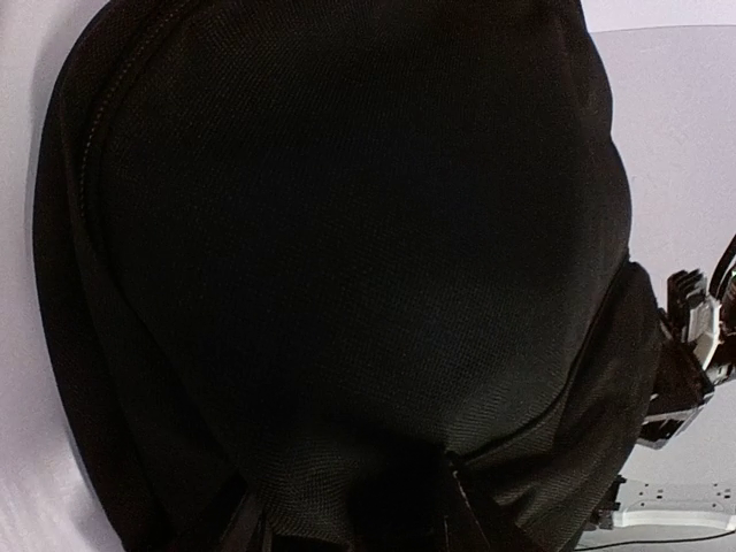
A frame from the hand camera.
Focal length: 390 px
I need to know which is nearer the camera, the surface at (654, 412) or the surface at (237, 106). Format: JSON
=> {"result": "surface at (237, 106)"}
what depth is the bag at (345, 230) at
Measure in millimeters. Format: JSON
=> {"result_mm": 90}
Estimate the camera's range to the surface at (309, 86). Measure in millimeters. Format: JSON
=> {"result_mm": 89}
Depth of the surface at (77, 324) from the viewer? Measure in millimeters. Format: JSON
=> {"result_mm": 89}
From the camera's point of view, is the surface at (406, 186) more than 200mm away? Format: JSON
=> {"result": false}
